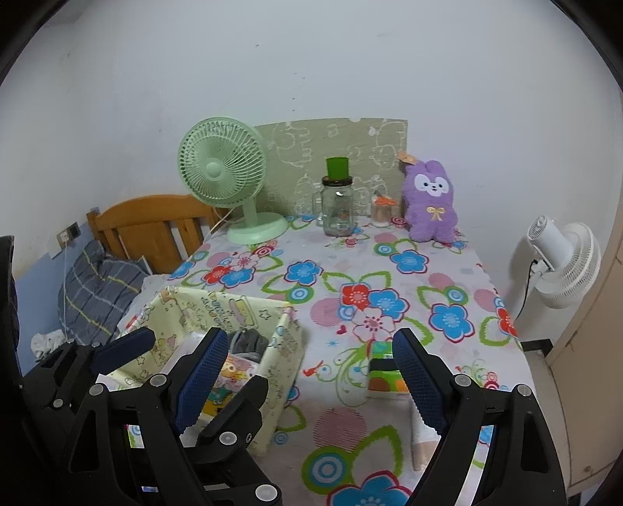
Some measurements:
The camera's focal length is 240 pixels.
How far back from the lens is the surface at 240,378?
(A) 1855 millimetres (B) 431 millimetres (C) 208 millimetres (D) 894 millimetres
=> C
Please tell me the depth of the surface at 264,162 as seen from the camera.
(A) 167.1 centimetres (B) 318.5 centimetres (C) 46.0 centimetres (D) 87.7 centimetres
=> C
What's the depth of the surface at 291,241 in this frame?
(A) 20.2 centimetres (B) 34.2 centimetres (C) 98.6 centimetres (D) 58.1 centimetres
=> D
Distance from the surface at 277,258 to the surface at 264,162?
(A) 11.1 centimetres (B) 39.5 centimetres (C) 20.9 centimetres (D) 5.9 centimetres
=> C
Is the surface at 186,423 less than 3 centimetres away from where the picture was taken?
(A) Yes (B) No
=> B
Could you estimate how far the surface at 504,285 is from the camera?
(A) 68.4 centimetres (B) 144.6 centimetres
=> A
